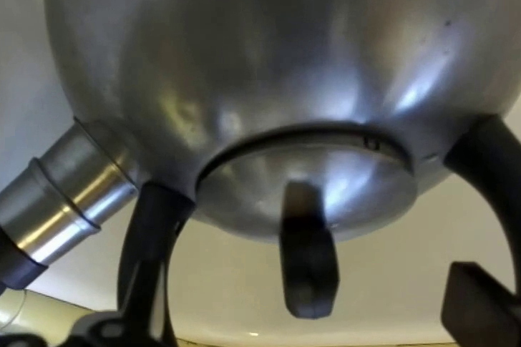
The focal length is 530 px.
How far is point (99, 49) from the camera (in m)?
0.15
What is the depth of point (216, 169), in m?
0.16
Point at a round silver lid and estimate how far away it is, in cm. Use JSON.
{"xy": [235, 187], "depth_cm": 16.2}
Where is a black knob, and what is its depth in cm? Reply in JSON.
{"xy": [310, 274], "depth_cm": 16.0}
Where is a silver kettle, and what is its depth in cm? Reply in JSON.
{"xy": [300, 44], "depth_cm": 13.4}
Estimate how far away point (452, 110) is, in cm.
15.2
